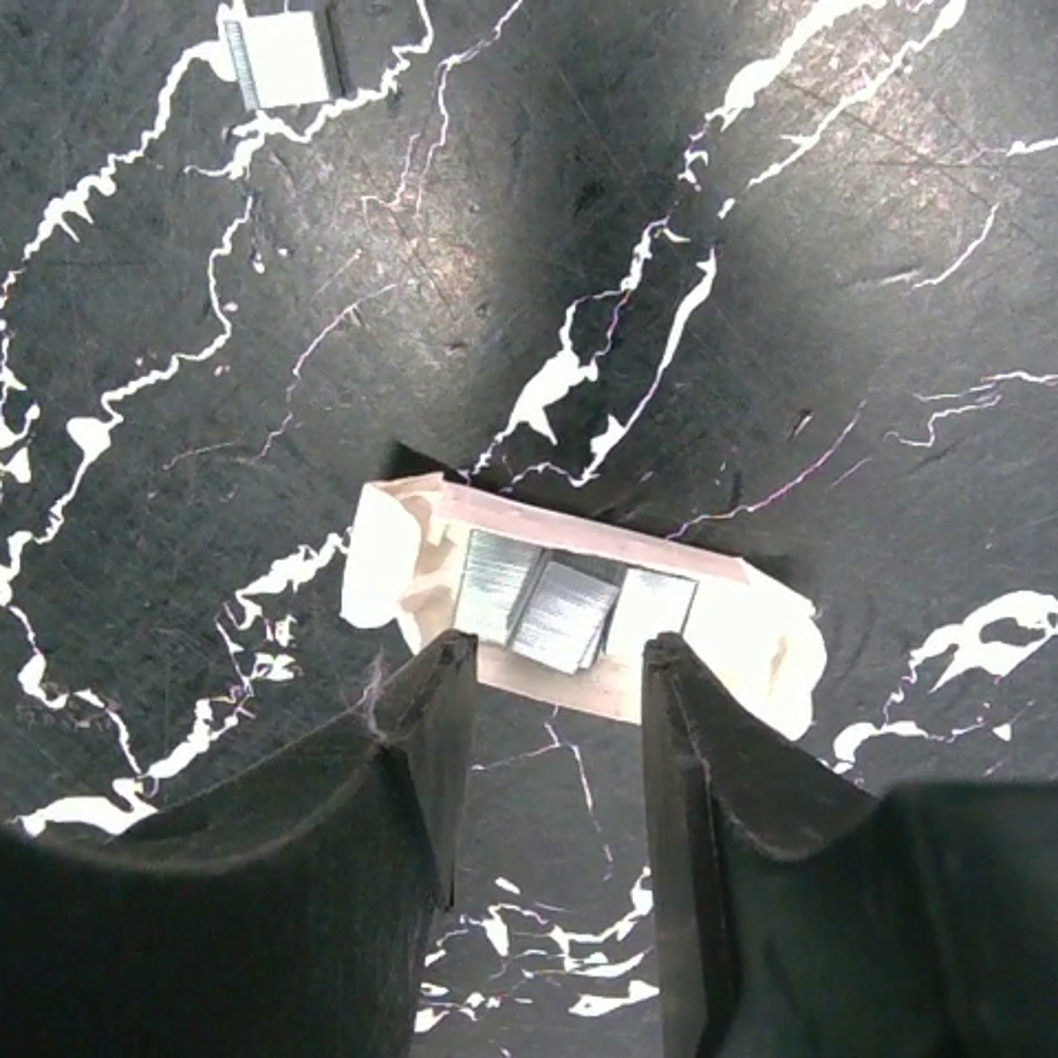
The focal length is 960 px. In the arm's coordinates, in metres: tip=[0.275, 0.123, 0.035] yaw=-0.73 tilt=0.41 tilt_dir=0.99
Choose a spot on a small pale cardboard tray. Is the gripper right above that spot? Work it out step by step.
Small pale cardboard tray: at (754, 633)
Going straight down, the gripper lands at: (560, 609)
Offset right in the image ≈ 0.034 m
Offset up in the image ≈ -0.008 m
Image right, in the arm's axes = (cos(yaw), sin(yaw)) = (cos(-0.73), sin(-0.73)) = (0.745, -0.667)
Image up, in the arm's axes = (-sin(yaw), cos(yaw)) = (0.667, 0.745)
Move = offset right * image right + offset up * image up = 0.034 * (0.745, -0.667) + (-0.008) * (0.667, 0.745) = (0.020, -0.029) m
Goal = tip + move = (0.275, 0.123) + (0.020, -0.029) = (0.295, 0.094) m
Distance to move = sqrt(0.020^2 + (-0.029)^2) = 0.035 m
Lined up (within 0.02 m)? 0.035 >= 0.02, so no
